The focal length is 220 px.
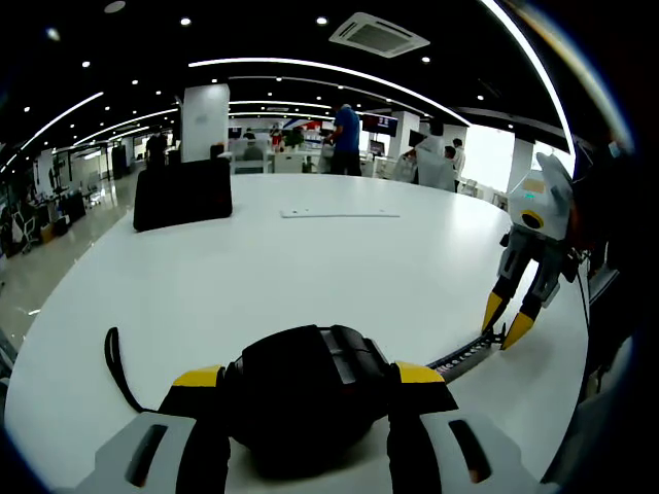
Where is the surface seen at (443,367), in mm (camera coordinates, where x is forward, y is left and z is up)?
(156, -111, -95)

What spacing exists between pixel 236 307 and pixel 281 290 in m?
0.054

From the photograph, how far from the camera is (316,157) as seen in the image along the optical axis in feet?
10.180

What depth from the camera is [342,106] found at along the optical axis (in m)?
2.403

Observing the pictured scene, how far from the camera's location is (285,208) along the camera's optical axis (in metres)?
0.489

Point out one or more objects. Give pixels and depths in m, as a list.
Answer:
- tape measure (310, 407): 0.065 m

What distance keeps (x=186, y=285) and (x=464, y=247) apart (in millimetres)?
516

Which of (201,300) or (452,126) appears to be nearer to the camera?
(201,300)

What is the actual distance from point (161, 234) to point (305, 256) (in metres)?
0.287

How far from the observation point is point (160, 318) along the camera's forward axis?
17.7cm

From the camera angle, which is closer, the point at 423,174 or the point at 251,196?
the point at 251,196

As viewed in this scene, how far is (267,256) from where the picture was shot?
0.300m

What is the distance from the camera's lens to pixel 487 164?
3.720 metres

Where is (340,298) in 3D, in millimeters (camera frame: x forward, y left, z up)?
(236, -23, -42)

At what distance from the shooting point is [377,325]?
0.672 feet

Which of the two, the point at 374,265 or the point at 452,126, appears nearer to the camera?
the point at 374,265

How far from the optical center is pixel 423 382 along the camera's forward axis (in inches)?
3.14

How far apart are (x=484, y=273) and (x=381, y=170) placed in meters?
3.345
